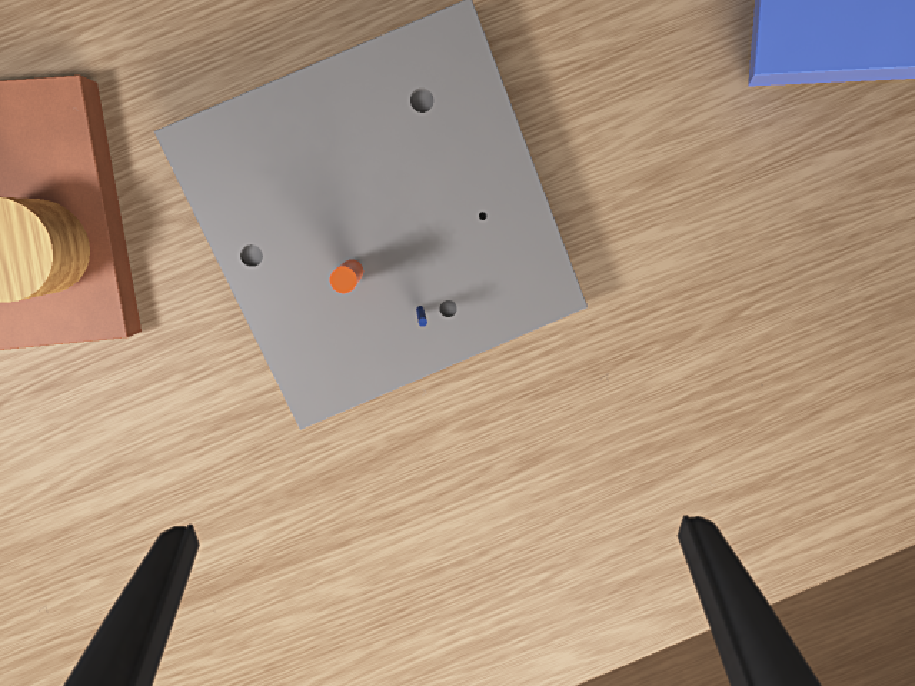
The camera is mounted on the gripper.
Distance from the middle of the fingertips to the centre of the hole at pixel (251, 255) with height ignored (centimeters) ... 9.4 centimeters
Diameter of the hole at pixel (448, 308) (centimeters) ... 0.9 centimeters
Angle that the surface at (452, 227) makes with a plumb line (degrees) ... 90 degrees
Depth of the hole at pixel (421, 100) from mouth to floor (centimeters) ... 0.7 centimeters
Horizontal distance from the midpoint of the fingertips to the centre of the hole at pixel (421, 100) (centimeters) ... 12.1 centimeters
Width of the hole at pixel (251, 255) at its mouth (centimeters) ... 1.1 centimeters
